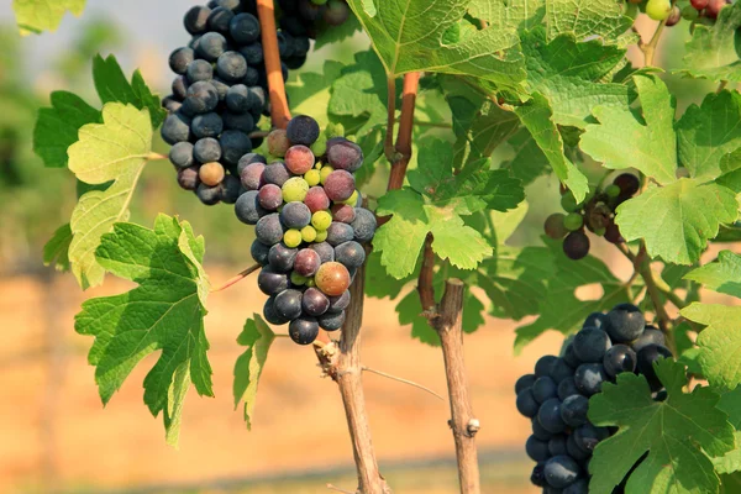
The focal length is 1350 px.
the grape cluster at column 306, row 225 → pixel column 582, row 42 length:
162 millimetres
distance camera to the grape cluster at column 306, row 225:
656 millimetres
farther-by pixel column 513, row 261 vs pixel column 582, row 42:
163 millimetres
viewer distance to pixel column 686, row 219:
655 millimetres
